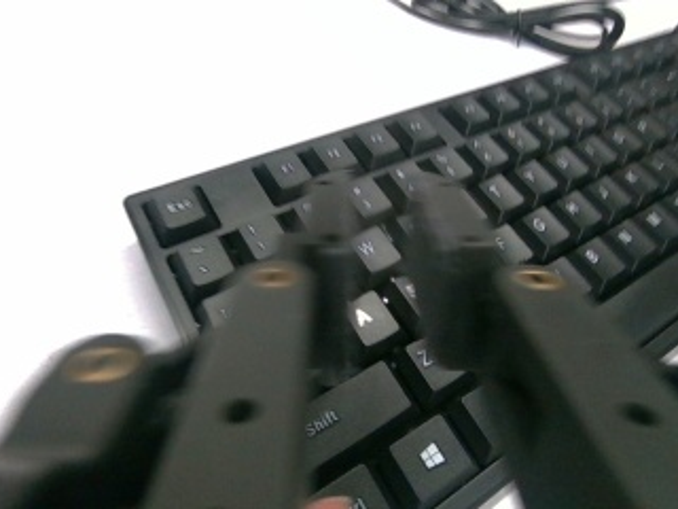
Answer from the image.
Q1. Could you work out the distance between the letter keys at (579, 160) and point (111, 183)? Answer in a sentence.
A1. The distance from the letter keys at (579, 160) to point (111, 183) is 18.2 cm.

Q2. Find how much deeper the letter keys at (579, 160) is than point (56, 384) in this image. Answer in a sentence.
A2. From the camera, the letter keys at (579, 160) is more distant than point (56, 384) by 12.5 cm.

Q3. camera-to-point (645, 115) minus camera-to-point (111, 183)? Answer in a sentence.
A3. Relative to point (111, 183), point (645, 115) is further back by 4.2 cm.

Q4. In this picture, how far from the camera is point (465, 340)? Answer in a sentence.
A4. Measured from the camera, point (465, 340) is 8.5 cm away.

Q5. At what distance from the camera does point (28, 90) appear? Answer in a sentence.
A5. From where the picture was taken, point (28, 90) is about 19.1 cm away.

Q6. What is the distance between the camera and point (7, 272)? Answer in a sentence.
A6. Point (7, 272) lies at roughly 14.4 cm from the camera.

